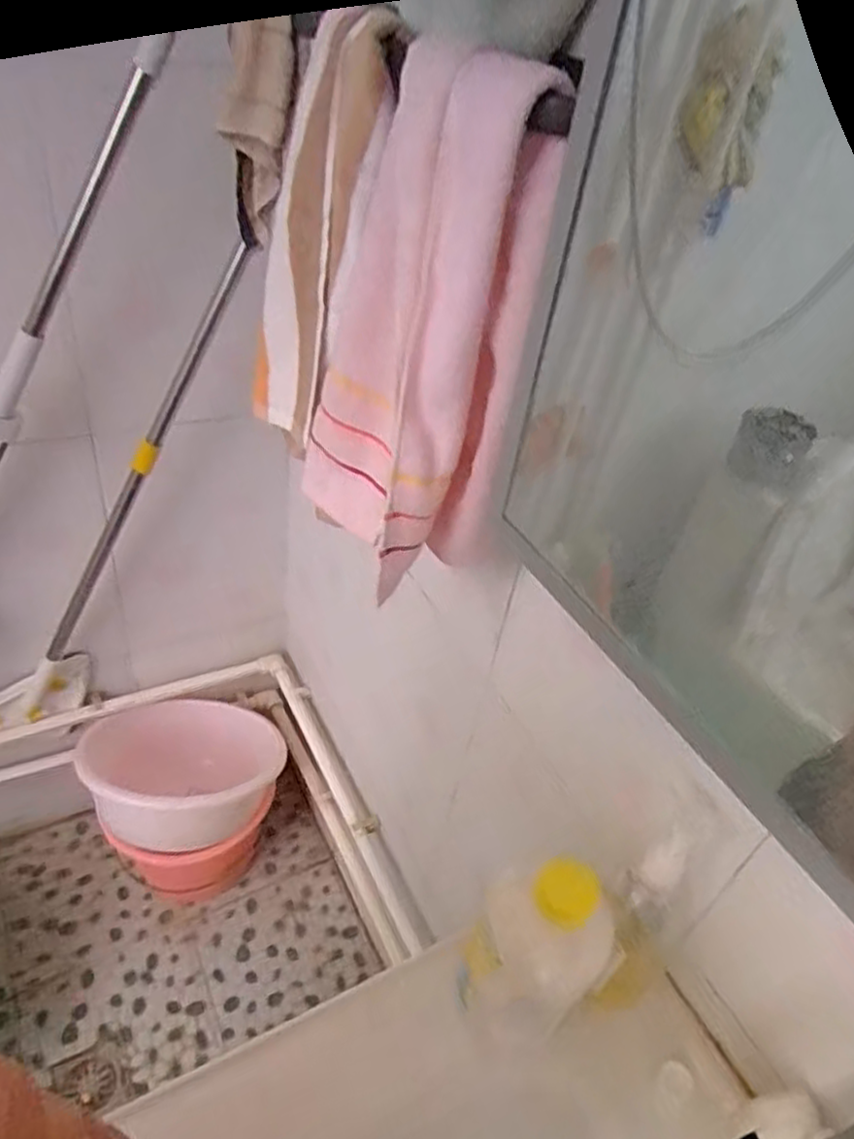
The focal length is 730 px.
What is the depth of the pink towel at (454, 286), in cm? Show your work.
Edge pixels: (497, 53), (379, 605)
Physical size ≈ 42.0 cm
Size in pixels = √((497 − 379)² + (605 − 53)²) = 564 px
Distance = focal length × physical size / size in pixels = 730 × 42.0 / 564 = 54.4 cm
